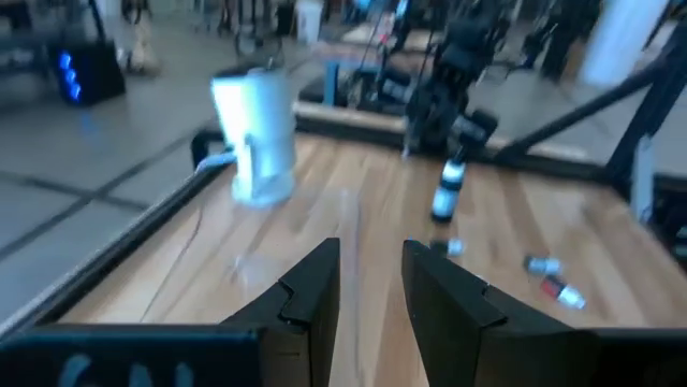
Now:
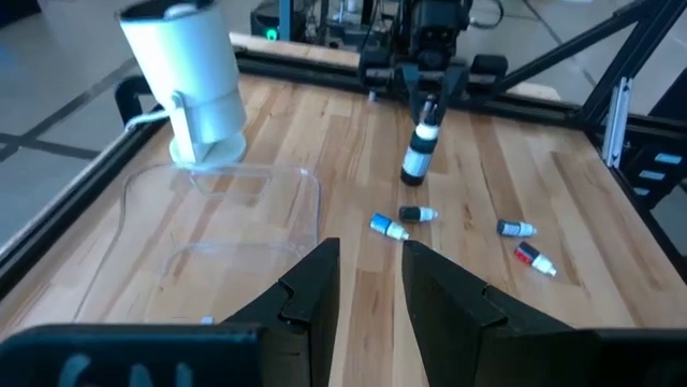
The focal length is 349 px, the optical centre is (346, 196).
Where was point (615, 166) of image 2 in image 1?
[645, 217]
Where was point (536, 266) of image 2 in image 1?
[562, 298]
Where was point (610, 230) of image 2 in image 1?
[641, 273]
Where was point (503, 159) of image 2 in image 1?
[530, 207]
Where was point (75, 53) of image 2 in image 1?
[147, 124]
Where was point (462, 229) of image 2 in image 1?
[488, 263]
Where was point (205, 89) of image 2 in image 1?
[269, 132]
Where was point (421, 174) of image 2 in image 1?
[449, 212]
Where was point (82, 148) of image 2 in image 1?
[143, 202]
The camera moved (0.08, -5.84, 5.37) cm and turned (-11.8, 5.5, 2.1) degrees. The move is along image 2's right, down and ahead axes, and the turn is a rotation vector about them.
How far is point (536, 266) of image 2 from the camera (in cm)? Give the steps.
In image 1: (562, 298)
Lens distortion: small
Corrected for the turn = (562, 298) rotated by (11.8, -5.5, -2.1) degrees = (514, 214)
Disparity in y = 214 - 266 = -52 px
Pixels from centre = 214 - 196 = 18 px
Depth = (focal length * move down - pixels from centre * move ahead) / disparity = (349 * (-5.84) - 18 * 5.37) / (-52) = (-2038.16 - 96.66) / (-52) = -2134.82 / (-52) = 41.1 cm
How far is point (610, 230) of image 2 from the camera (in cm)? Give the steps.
In image 1: (641, 273)
Lens distortion: small
Corrected for the turn = (641, 273) rotated by (11.8, -5.5, -2.1) degrees = (584, 188)
Disparity in y = 188 - 230 = -42 px
Pixels from centre = 188 - 196 = -8 px
Depth = (focal length * move down - pixels from centre * move ahead) / disparity = (349 * (-5.84) - (-8) * 5.37) / (-42) = (-2038.16 - (-42.96)) / (-42) = -1995.2 / (-42) = 47.5 cm
